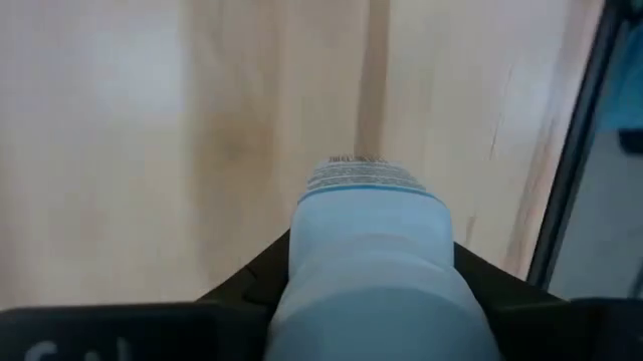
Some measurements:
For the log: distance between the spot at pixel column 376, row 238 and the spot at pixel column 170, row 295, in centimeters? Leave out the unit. 16.7
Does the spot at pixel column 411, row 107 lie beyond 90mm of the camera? yes
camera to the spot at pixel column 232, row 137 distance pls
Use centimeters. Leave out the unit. 17.4
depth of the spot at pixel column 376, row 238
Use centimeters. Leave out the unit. 7.2
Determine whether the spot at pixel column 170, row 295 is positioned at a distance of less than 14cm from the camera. no
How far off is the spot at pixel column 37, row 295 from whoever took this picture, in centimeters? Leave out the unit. 17.7
